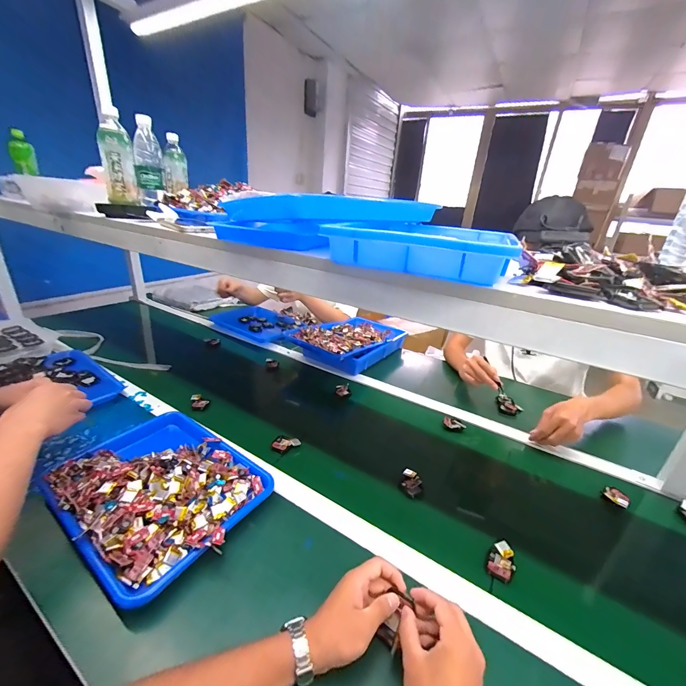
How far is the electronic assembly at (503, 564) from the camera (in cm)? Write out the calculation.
Edges: (503, 540), (504, 583)
Real size ≈ 6.6 cm
Apparent size = √((504 - 503)² + (583 - 540)²) = 43 px
Focal length ≈ 320 px
Distance from the camera = focal length × real size / apparent size = 320 × 6.6 / 43 = 49.1 cm
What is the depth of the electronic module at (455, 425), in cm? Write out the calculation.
Edges: (442, 421), (465, 429)
Real size ≈ 6.0 cm
Apparent size = √((465 - 442)² + (429 - 421)²) = 24 px
Distance from the camera = focal length × real size / apparent size = 320 × 6.0 / 24 = 80.0 cm
